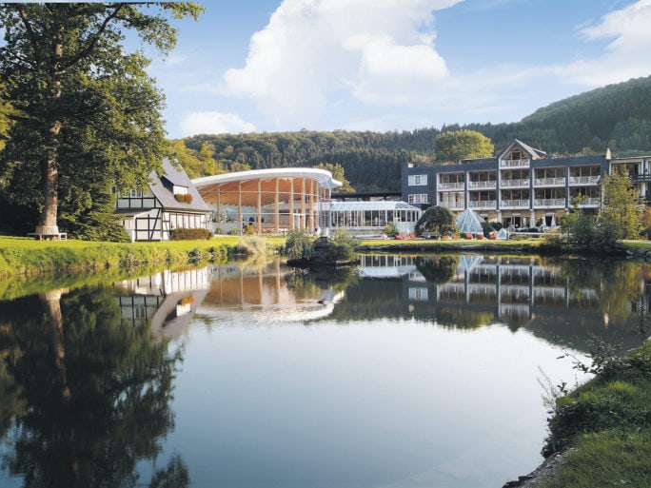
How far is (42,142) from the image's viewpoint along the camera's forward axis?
21853 millimetres

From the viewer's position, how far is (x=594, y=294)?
555 inches

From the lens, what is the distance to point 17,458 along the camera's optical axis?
4777mm

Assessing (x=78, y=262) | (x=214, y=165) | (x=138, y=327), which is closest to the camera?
(x=138, y=327)

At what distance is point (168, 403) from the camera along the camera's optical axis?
20.2ft

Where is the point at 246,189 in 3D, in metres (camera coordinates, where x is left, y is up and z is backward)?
(6.73, 4.66, -47.53)

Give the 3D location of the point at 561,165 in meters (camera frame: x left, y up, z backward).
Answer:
(-20.46, 6.78, -47.59)

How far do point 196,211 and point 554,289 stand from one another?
2773 cm

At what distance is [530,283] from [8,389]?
14233mm

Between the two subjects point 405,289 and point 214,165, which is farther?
point 214,165

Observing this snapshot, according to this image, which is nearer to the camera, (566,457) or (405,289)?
(566,457)

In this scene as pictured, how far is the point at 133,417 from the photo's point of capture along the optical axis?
570 cm

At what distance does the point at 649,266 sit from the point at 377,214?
99.7 ft

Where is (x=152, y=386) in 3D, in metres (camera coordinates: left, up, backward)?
(2.08, -1.72, -6.70)

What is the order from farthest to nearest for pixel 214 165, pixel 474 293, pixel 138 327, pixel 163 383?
pixel 214 165 → pixel 474 293 → pixel 138 327 → pixel 163 383

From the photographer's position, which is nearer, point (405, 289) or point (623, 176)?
point (405, 289)

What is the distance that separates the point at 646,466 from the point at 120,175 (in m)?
22.5

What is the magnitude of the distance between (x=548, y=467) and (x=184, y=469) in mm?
2925

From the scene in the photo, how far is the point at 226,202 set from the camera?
4982cm

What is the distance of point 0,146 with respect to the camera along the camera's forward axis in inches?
1420

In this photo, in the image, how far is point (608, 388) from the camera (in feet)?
16.7

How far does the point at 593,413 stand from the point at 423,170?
50.6 meters

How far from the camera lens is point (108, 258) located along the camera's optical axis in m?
22.7
